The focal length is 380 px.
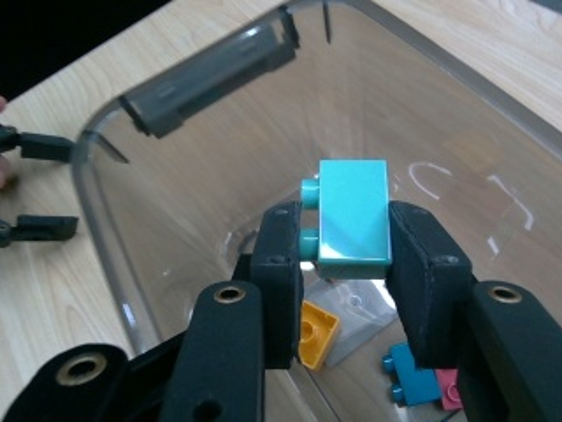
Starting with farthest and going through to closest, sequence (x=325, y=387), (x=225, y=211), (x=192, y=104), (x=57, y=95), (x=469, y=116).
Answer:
(x=57, y=95) → (x=225, y=211) → (x=325, y=387) → (x=192, y=104) → (x=469, y=116)

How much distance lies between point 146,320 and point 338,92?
17.1 centimetres

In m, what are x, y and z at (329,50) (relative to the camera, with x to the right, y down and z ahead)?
(0.027, -0.090, 0.213)

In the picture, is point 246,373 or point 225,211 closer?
point 246,373

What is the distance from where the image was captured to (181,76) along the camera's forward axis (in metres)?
0.196

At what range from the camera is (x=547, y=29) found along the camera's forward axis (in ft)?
1.034

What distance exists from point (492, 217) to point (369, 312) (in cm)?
9.6

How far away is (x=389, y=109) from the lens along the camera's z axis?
0.213 m

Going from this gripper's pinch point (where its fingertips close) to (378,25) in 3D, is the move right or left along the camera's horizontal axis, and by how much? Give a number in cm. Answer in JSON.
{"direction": "right", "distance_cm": 2.9}

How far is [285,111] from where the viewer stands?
0.792 ft

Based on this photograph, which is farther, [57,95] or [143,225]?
[57,95]

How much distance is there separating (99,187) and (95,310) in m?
0.157

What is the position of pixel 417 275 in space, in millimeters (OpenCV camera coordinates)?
(28, 13, 76)

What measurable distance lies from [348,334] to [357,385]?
0.030 m

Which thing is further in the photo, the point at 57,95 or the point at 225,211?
the point at 57,95

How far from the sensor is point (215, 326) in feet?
0.205

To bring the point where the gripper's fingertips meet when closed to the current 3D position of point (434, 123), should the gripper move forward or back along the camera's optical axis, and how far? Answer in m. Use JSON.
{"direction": "forward", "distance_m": 0.076}

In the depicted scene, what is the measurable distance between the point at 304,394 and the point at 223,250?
11.4 cm

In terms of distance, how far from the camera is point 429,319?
2.85 inches

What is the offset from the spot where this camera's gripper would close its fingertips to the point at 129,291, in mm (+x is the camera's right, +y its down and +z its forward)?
(-72, 22, 28)

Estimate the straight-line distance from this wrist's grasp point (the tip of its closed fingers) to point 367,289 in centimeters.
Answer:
14.7

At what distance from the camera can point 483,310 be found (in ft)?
0.205

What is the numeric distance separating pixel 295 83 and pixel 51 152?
0.241 m

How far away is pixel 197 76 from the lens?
199 millimetres

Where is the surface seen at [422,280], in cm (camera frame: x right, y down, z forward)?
(2.8, 1.4, 7.3)

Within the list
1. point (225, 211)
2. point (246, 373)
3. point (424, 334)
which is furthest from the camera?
point (225, 211)

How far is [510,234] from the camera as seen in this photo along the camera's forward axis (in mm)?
224
